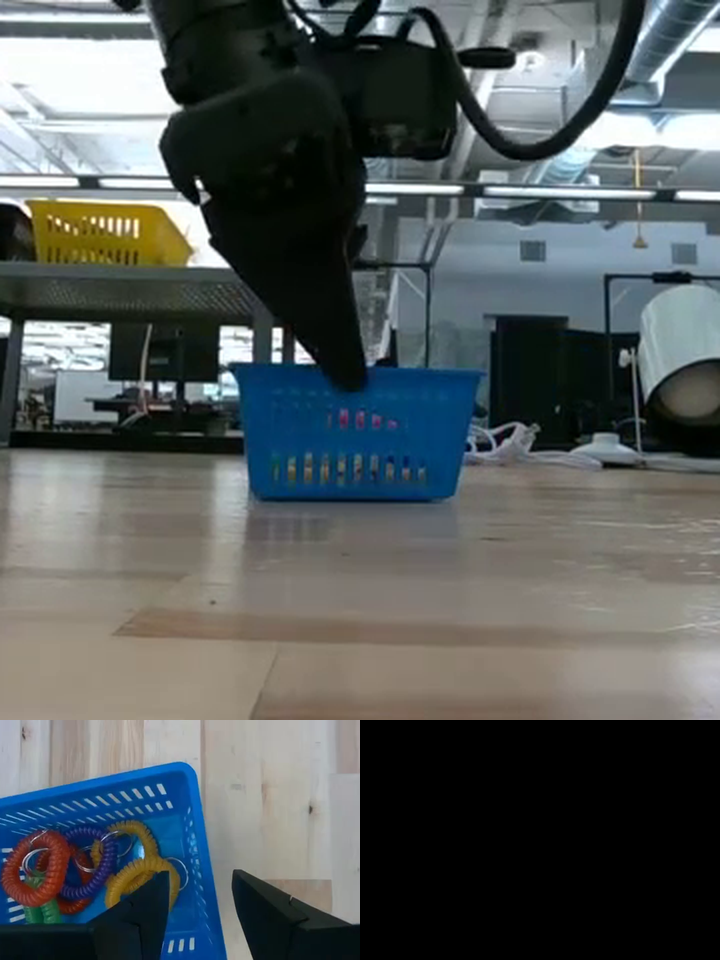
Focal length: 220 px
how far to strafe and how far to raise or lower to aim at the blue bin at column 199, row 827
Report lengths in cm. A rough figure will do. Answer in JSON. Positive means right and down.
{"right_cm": 0, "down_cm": -3}
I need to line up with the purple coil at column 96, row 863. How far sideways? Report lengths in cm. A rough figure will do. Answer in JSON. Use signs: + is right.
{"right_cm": -7}
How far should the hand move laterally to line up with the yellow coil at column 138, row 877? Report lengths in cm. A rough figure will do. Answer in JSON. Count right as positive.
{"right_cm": -4}
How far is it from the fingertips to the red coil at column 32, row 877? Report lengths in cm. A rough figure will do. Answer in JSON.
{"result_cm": 11}
